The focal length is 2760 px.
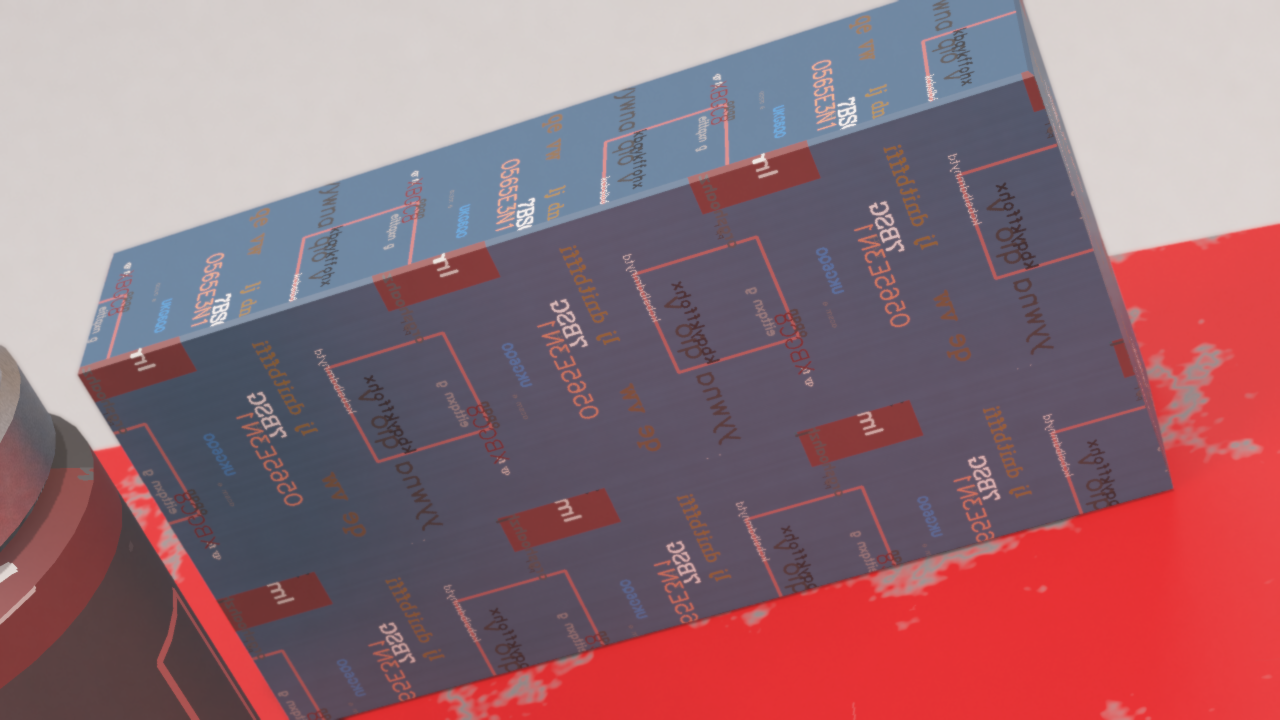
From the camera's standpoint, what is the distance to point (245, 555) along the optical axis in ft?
1.651

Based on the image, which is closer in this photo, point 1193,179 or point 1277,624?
point 1277,624

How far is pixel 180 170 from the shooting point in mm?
2135

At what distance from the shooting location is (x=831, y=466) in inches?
19.28

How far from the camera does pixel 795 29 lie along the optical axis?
1957 millimetres

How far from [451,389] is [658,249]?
0.153ft

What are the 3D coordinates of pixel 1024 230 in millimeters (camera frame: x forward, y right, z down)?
(460, 64, -22)

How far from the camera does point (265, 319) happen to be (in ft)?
1.549

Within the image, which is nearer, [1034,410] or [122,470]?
[1034,410]

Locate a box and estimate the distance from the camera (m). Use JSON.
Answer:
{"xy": [635, 360], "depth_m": 0.476}

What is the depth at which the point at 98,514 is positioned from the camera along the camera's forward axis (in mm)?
409

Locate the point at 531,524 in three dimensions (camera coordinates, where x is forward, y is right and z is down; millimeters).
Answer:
(498, -20, 30)

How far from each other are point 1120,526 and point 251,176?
1.647 metres

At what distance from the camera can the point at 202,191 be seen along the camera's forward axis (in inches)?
82.45

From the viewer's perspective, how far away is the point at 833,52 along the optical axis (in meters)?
0.470

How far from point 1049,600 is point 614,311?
0.301ft

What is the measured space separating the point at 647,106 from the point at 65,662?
0.476 feet
